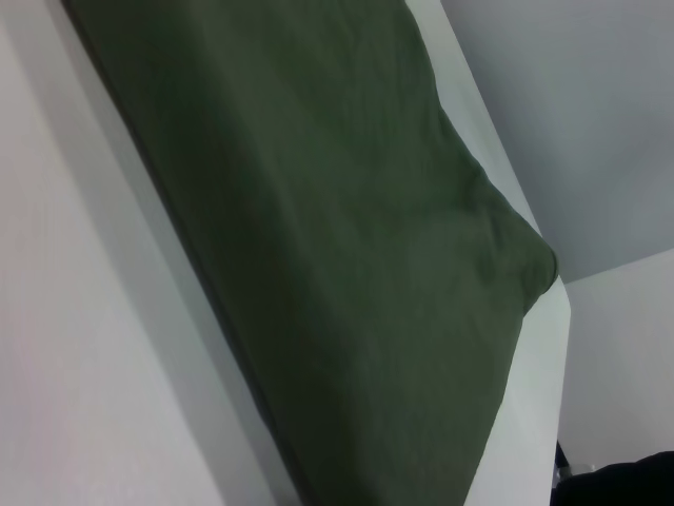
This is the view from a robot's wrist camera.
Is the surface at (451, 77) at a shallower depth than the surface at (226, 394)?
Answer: No.
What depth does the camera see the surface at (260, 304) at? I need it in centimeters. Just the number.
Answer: 19.0
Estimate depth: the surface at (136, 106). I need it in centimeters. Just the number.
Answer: 18.6
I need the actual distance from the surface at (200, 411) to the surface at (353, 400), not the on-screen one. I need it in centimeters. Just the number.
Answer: 4.6
